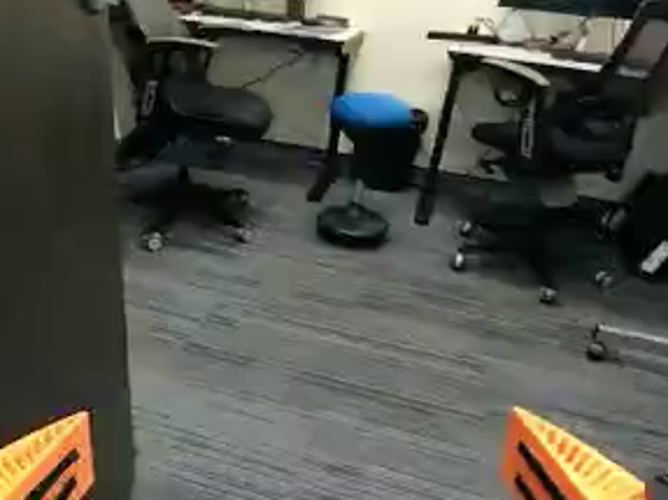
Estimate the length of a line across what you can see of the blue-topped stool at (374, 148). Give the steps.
Physical span: about 60.9 cm
Opposite edges: (362, 246), (381, 94)
Span in pixels = sqrt((381 - 362)^2 + (246 - 94)^2) = 153 px
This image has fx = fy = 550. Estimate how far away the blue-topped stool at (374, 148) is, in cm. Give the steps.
Depth = focal length * physical span / span in pixels = 550 * 60.9 / 153 = 218.9 cm
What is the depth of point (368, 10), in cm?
277.7
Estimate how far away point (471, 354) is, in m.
1.789
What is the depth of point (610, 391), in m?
1.691
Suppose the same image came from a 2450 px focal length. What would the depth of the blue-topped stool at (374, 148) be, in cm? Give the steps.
Depth = focal length * physical span / span in pixels = 2450 * 60.9 / 153 = 975.2 cm
